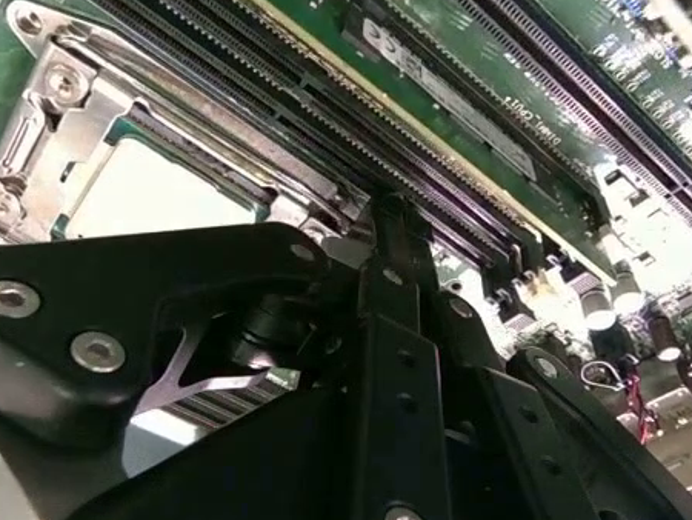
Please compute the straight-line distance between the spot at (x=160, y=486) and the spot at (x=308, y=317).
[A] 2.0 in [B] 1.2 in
A
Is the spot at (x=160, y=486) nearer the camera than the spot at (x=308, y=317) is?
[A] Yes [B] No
A
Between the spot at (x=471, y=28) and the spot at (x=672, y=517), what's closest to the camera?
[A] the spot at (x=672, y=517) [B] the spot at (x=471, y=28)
A
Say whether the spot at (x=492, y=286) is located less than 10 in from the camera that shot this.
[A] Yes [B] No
A
